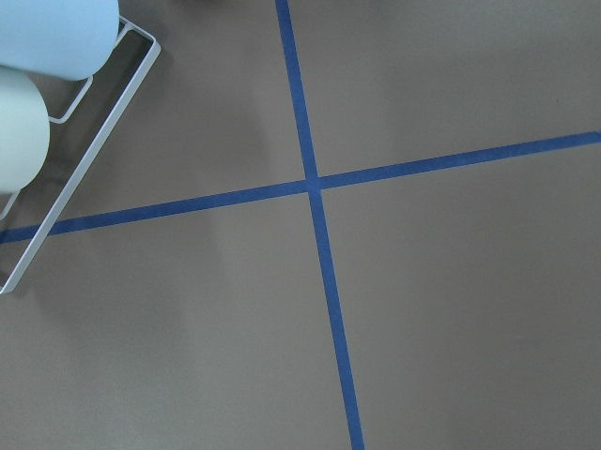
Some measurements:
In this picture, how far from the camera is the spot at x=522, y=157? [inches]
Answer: 13.7 in
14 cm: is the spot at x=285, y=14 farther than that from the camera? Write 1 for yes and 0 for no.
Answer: 1
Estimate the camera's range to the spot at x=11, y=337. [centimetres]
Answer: 33.8 cm
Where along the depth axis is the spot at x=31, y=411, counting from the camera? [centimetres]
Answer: 33.9 cm
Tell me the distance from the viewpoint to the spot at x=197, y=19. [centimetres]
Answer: 34.1 cm
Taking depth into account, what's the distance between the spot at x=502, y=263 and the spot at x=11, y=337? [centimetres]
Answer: 39.1 cm
